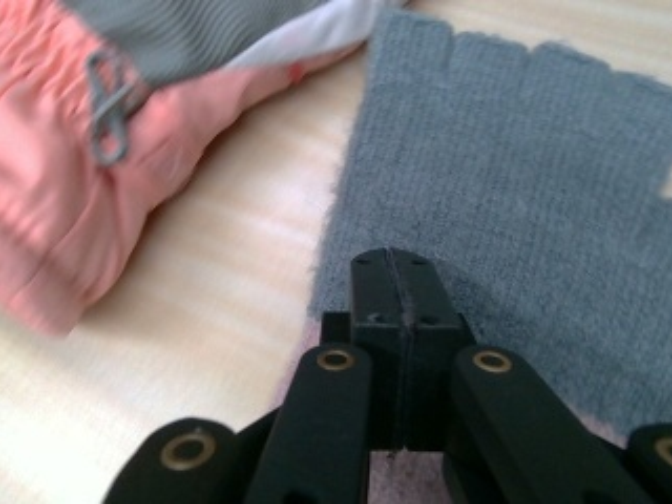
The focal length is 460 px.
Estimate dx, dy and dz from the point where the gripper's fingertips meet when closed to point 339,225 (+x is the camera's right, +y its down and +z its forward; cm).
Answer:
(-0.9, -1.4, 1.6)

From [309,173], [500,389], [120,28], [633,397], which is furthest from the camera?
[309,173]

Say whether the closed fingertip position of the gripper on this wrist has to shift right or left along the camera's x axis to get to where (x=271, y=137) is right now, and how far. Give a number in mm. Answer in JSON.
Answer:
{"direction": "left", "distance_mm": 31}

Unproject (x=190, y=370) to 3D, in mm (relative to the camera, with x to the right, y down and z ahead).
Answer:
(-40, 32, 124)

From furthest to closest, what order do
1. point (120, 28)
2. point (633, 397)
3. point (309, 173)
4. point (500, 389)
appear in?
point (309, 173) > point (120, 28) > point (633, 397) > point (500, 389)

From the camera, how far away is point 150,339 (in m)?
0.129

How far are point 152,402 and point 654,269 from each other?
0.412ft

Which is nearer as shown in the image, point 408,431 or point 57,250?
point 408,431

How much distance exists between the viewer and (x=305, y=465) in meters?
0.050

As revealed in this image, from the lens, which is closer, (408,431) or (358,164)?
(408,431)

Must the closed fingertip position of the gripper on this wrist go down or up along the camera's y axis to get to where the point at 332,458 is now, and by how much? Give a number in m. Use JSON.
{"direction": "down", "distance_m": 0.017}

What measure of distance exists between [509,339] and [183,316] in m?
0.086

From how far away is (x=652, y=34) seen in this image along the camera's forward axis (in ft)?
0.467

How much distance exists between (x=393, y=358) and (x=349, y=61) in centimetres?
11.2

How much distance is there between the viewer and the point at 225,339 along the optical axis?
4.97 inches

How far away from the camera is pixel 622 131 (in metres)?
0.115

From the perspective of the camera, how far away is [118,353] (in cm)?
12.8

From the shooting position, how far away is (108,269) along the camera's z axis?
0.114m

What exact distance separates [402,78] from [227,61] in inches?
1.86

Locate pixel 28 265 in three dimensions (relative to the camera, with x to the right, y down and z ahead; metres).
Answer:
(-0.063, 0.003, 0.094)

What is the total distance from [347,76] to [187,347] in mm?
98

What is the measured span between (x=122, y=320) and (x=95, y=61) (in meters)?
0.069

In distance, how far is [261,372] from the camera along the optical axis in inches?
4.81

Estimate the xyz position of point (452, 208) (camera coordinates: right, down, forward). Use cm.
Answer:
(2.9, -1.1, 11.3)

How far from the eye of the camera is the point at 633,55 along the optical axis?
0.461ft

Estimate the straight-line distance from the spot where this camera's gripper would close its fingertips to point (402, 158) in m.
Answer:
0.033

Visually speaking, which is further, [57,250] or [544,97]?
[544,97]
